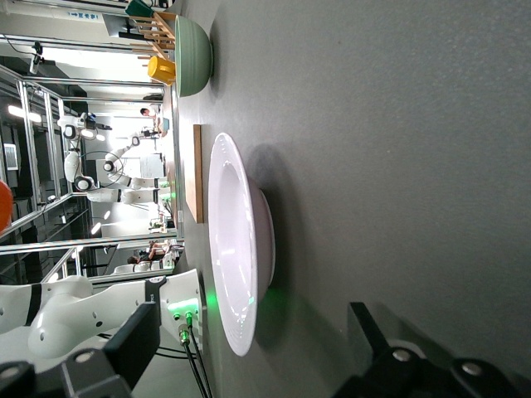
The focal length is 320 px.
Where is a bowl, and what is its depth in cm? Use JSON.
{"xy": [242, 286], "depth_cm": 35.0}
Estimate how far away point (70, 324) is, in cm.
73.7
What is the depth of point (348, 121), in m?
0.170
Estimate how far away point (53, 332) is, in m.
0.716
